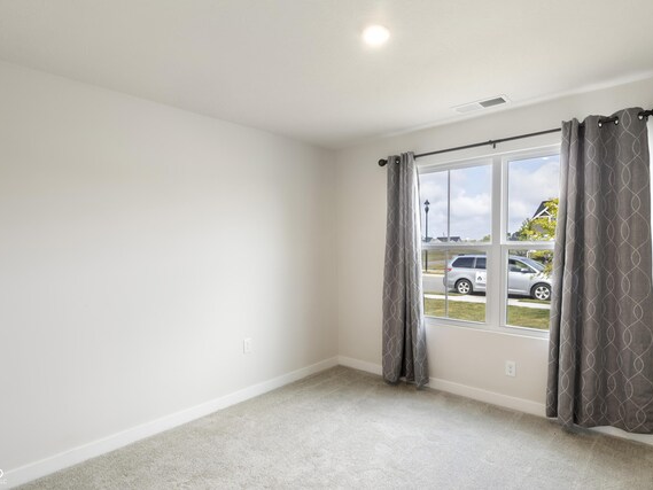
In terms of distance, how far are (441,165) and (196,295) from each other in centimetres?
235

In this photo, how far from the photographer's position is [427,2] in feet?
5.45

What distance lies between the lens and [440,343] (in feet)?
11.3

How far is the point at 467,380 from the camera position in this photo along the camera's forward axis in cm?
327

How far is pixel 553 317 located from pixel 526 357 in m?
0.45

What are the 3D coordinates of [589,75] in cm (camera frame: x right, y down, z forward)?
(162, -105, 235)

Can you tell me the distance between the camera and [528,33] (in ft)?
6.22

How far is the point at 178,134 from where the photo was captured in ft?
9.65

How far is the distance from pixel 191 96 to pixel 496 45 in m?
1.96

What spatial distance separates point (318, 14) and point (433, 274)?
2.45 meters

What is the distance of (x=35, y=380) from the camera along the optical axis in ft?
7.52

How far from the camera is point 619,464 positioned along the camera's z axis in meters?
2.22

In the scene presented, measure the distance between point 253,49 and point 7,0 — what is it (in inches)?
40.6

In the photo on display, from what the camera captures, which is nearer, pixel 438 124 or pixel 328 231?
pixel 438 124

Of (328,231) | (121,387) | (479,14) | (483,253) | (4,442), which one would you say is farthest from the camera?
(328,231)

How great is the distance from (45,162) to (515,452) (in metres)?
3.35

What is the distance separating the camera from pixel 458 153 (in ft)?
10.7

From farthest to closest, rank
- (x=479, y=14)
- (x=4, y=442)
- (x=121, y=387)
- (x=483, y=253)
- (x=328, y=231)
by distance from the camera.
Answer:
(x=328, y=231) → (x=483, y=253) → (x=121, y=387) → (x=4, y=442) → (x=479, y=14)

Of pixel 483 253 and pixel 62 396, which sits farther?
pixel 483 253

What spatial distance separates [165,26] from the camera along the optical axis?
6.15 feet

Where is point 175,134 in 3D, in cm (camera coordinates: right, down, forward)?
(-112, -82, 292)

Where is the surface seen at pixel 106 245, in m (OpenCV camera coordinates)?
(-1.43, 0.00, 2.58)

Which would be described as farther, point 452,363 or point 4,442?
point 452,363
